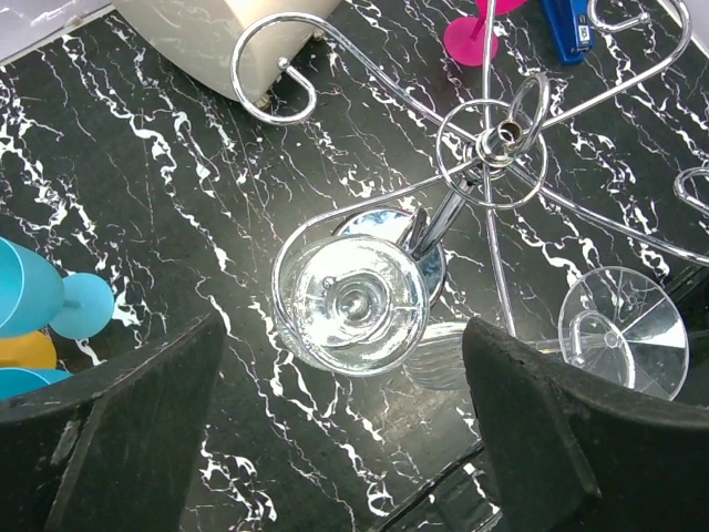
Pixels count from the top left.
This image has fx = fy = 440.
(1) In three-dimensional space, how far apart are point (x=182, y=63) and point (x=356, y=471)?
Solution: 51 centimeters
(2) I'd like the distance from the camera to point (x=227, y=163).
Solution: 53 centimeters
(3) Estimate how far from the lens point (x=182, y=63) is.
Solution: 51 centimeters
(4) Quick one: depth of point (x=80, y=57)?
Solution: 54 centimeters
